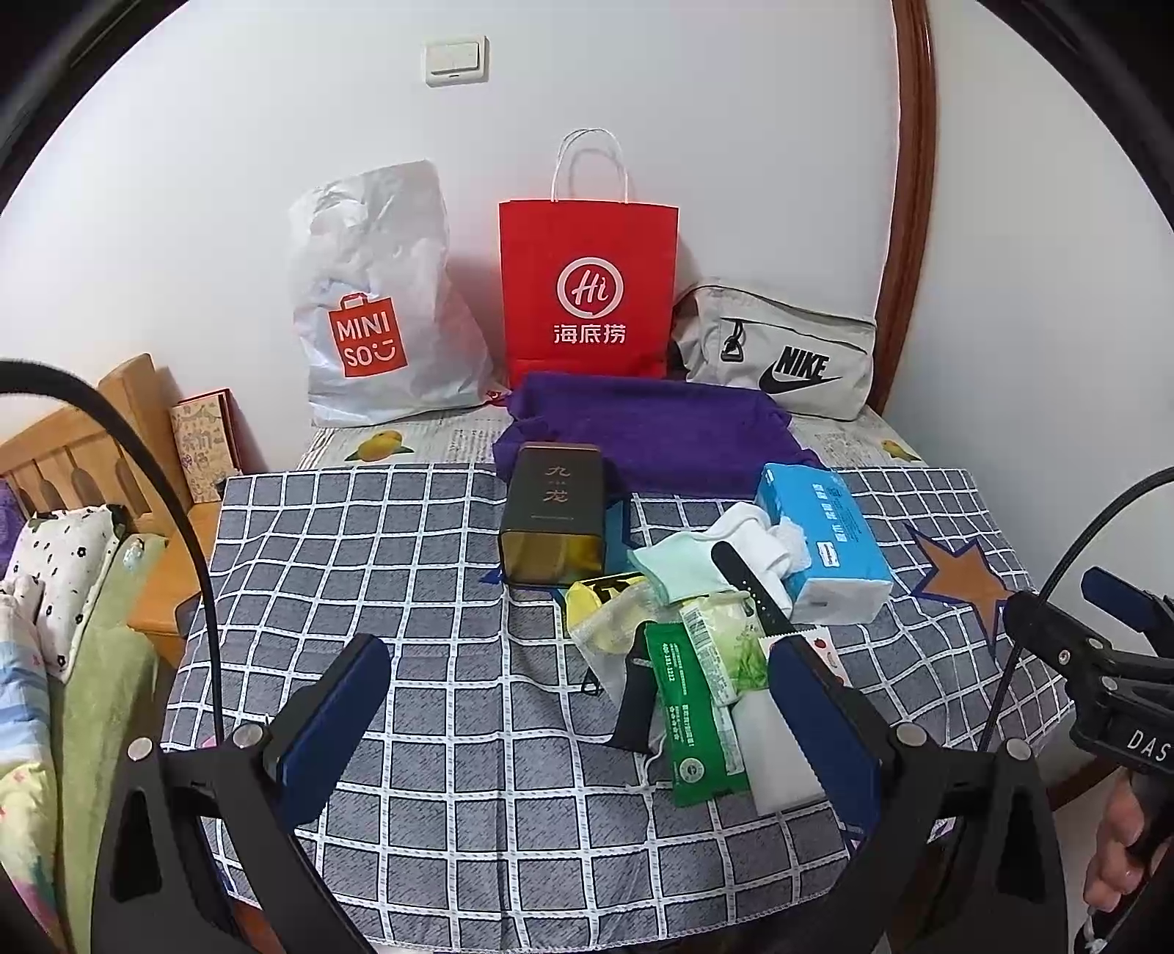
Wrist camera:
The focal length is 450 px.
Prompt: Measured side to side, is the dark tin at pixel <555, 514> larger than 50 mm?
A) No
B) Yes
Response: B)

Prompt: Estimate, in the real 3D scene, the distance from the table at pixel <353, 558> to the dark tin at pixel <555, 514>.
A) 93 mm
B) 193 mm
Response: B)

